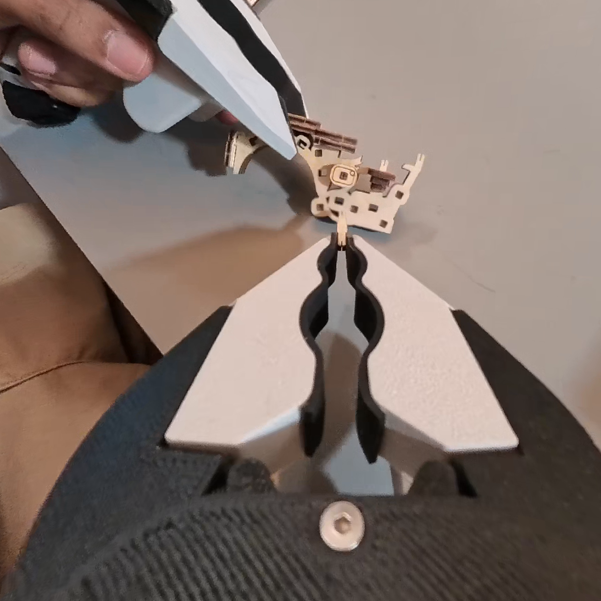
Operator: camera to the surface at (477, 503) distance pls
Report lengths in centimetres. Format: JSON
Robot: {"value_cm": 5.2}
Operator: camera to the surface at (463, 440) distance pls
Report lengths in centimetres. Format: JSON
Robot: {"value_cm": 6.4}
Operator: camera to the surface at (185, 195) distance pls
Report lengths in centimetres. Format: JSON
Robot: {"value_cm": 19.8}
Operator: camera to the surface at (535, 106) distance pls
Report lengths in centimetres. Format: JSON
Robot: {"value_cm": 19.7}
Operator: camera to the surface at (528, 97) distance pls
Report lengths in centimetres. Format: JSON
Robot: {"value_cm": 20.0}
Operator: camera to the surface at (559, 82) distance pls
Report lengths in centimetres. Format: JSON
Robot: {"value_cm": 20.2}
